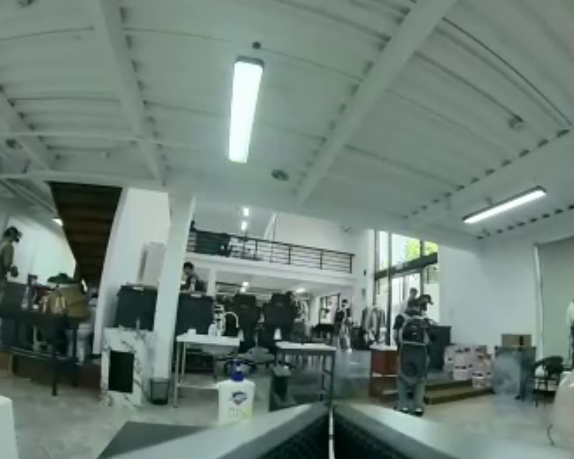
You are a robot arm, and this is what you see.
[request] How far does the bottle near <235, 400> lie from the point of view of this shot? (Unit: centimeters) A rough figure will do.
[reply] 58 centimeters.
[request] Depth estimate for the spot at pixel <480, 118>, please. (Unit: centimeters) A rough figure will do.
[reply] 201 centimeters.
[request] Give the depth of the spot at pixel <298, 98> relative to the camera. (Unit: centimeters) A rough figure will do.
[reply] 232 centimeters.
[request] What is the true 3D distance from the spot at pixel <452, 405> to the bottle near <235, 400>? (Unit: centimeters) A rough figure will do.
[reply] 391 centimeters.
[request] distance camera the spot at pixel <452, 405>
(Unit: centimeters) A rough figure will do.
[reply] 280 centimeters.
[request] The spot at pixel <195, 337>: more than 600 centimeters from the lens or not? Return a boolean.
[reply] False
